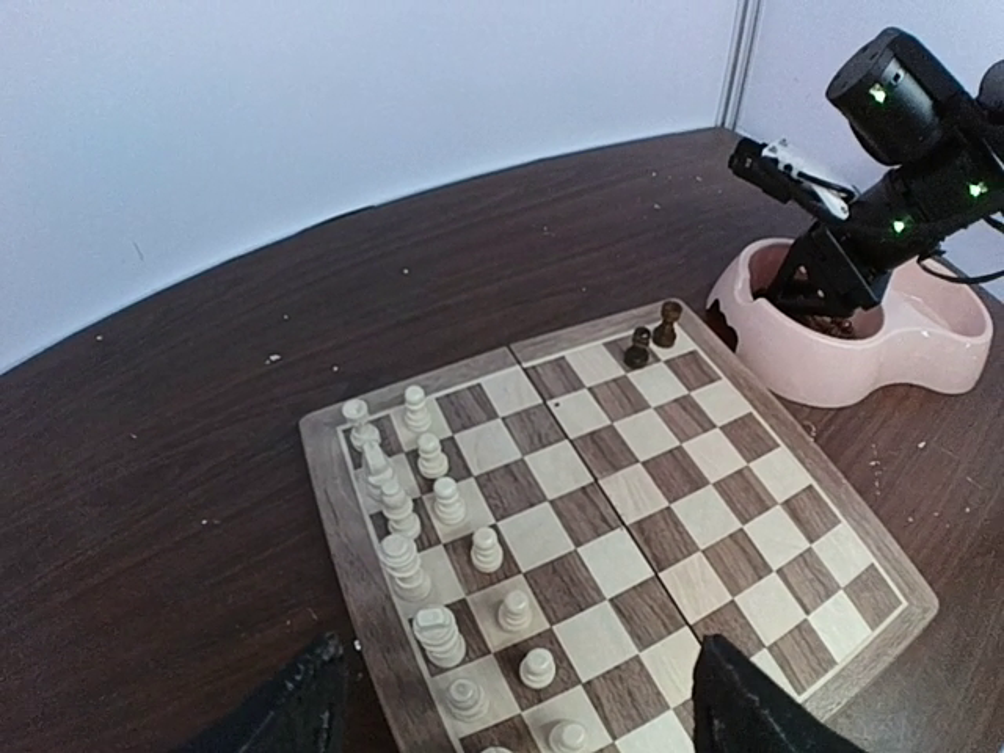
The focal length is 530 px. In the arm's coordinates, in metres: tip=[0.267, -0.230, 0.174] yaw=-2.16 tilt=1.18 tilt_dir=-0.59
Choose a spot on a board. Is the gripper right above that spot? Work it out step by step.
Board: at (661, 502)
Going straight down, the gripper lands at: (517, 737)
Offset right in the picture ≈ 0.076 m
Offset up in the picture ≈ 0.119 m
Picture right, in the arm's axes = (cos(yaw), sin(yaw)) = (cos(-2.16), sin(-2.16)) = (-0.556, -0.831)
Picture up, in the arm's axes = (-sin(yaw), cos(yaw)) = (0.831, -0.556)
Move = offset right · picture right + offset up · picture up = 0.076 · (-0.556, -0.831) + 0.119 · (0.831, -0.556) = (0.057, -0.129) m
Target = tip + move = (0.267, -0.230) + (0.057, -0.129) = (0.324, -0.359) m
Distance to move = √(0.057² + (-0.129)²) = 0.141 m
Lined up (within 0.02 m)? 0.141 ≥ 0.02, so no
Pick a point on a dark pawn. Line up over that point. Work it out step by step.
Dark pawn: at (636, 356)
Going straight down, the gripper lands at: (517, 737)
Offset right in the picture ≈ 0.074 m
Offset up in the picture ≈ 0.224 m
Picture right, in the arm's axes = (cos(yaw), sin(yaw)) = (cos(-2.16), sin(-2.16)) = (-0.556, -0.831)
Picture up, in the arm's axes = (-sin(yaw), cos(yaw)) = (0.831, -0.556)
Move = offset right · picture right + offset up · picture up = 0.074 · (-0.556, -0.831) + 0.224 · (0.831, -0.556) = (0.145, -0.186) m
Target = tip + move = (0.267, -0.230) + (0.145, -0.186) = (0.412, -0.416) m
Distance to move = √(0.145² + (-0.186)²) = 0.236 m
Lined up already (within 0.02 m)? 0.236 ≥ 0.02, so no
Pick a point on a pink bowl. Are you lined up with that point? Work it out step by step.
Pink bowl: at (929, 336)
Going straight down, the gripper lands at: (517, 737)
Offset right in the picture ≈ 0.331 m
Offset up in the picture ≈ 0.243 m
Picture right, in the arm's axes = (cos(yaw), sin(yaw)) = (cos(-2.16), sin(-2.16)) = (-0.556, -0.831)
Picture up, in the arm's axes = (-sin(yaw), cos(yaw)) = (0.831, -0.556)
Move = offset right · picture right + offset up · picture up = 0.331 · (-0.556, -0.831) + 0.243 · (0.831, -0.556) = (0.018, -0.410) m
Target = tip + move = (0.267, -0.230) + (0.018, -0.410) = (0.285, -0.640) m
Distance to move = √(0.018² + (-0.410)²) = 0.410 m
Lined up (within 0.02 m)? 0.410 ≥ 0.02, so no
